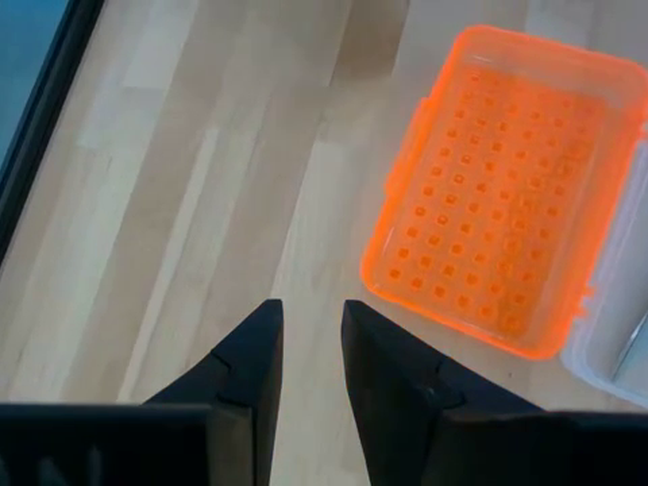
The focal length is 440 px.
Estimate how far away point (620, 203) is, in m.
0.303
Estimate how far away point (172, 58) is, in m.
0.398
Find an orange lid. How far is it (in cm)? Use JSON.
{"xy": [505, 182], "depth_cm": 31.8}
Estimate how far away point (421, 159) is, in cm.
32.9
